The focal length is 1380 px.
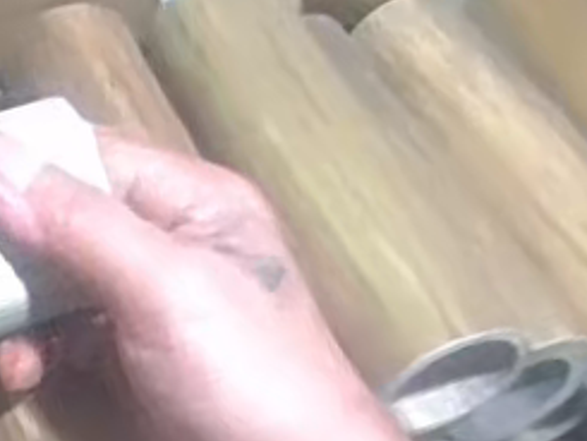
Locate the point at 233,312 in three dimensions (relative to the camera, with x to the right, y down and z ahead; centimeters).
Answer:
(-1.4, 2.2, 32.9)

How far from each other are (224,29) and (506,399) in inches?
6.35

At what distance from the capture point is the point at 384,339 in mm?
426

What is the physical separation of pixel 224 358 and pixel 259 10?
20.3 centimetres

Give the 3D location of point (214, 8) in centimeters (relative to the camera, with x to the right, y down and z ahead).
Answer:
(-2.9, -7.5, 50.0)

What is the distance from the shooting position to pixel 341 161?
45.2 centimetres

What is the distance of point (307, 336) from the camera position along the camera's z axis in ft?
1.109

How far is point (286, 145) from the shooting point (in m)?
0.461

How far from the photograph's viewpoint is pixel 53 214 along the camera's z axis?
1.083ft

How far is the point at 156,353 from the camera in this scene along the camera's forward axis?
0.326 metres

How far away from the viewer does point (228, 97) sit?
0.479m

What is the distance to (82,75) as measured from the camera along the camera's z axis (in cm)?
47.1

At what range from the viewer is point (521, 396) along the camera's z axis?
19.16 inches

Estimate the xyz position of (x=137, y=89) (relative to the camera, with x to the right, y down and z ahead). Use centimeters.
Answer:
(-5.3, -4.4, 47.2)

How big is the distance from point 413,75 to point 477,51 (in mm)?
29
